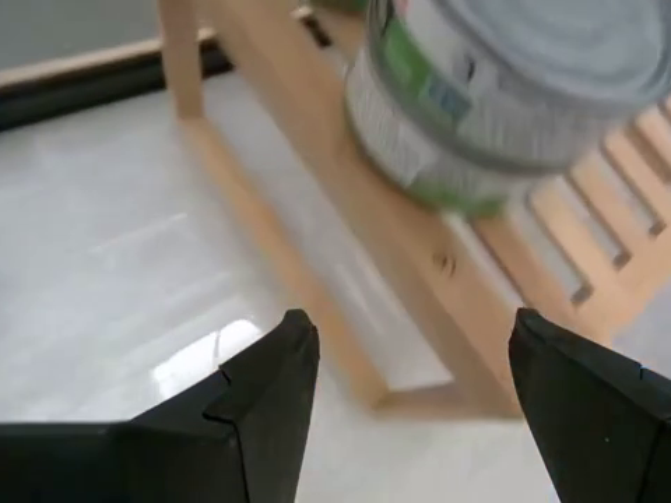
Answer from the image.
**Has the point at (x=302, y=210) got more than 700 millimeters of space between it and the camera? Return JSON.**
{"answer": false}

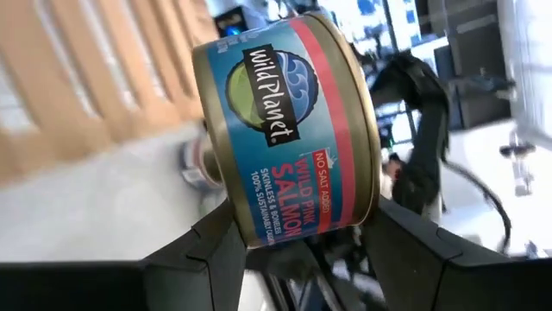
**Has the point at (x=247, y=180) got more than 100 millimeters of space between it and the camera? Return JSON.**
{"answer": false}

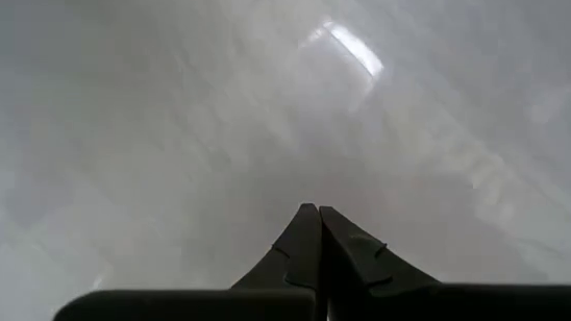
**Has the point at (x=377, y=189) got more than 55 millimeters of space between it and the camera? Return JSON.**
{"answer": true}

